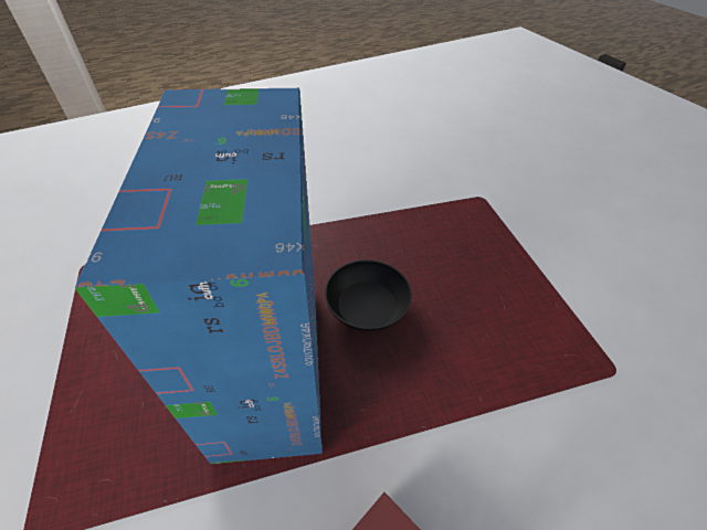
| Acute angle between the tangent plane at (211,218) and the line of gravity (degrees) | 90 |
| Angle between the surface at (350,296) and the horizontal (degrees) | 0 |
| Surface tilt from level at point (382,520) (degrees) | 0 |
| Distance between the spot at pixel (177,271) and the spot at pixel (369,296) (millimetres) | 249 |
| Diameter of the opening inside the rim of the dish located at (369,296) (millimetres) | 73 |
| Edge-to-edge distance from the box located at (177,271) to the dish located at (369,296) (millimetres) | 9 |
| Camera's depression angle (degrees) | 48 |
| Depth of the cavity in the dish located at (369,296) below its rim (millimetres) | 18 |
